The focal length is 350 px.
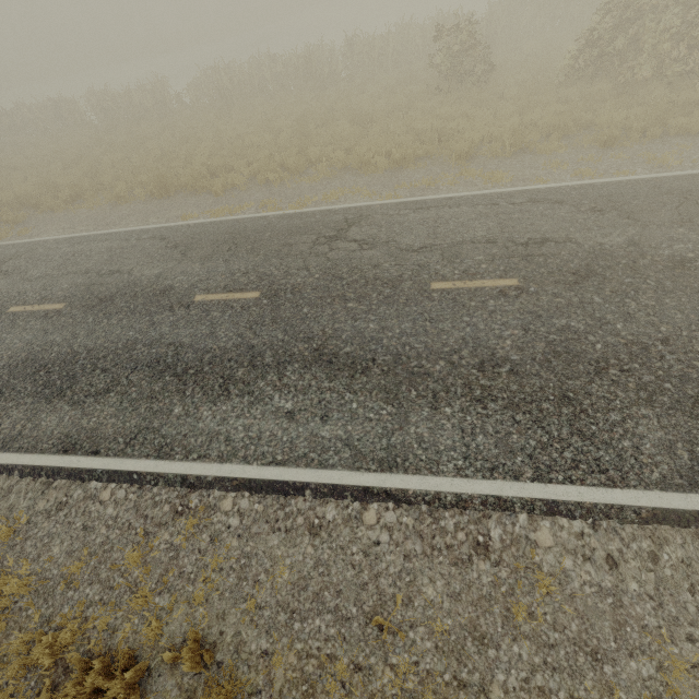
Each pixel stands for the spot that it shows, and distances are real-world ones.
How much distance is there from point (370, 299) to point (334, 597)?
15.1 feet

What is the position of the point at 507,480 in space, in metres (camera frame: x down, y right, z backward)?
(1.58, 1.92, -4.24)

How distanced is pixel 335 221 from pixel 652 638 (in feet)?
28.7

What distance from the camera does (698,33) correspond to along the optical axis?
9141mm

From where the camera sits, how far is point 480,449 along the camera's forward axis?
14.8ft

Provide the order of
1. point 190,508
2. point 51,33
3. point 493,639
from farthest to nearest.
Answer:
point 51,33
point 190,508
point 493,639

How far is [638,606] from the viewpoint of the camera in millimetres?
3441

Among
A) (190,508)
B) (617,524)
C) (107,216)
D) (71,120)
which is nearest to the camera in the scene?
(617,524)

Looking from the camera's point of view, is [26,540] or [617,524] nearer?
[617,524]

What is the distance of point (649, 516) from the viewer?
3824 mm

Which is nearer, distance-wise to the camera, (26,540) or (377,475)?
(377,475)

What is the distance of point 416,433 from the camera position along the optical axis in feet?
15.7

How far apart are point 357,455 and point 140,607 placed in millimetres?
3105

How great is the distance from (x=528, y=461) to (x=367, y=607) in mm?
2521

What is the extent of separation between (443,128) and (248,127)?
9300 mm

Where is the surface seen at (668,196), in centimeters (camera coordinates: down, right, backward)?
(-316, 658, -720)

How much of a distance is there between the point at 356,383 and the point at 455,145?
837 cm

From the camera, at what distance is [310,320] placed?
6.50m

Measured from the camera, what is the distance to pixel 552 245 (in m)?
6.73

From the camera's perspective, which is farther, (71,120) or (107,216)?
(71,120)

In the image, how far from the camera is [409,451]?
4660 mm

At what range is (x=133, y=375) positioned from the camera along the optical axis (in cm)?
641

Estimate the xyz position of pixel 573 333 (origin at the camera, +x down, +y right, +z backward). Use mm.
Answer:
(-241, 3419, -5324)
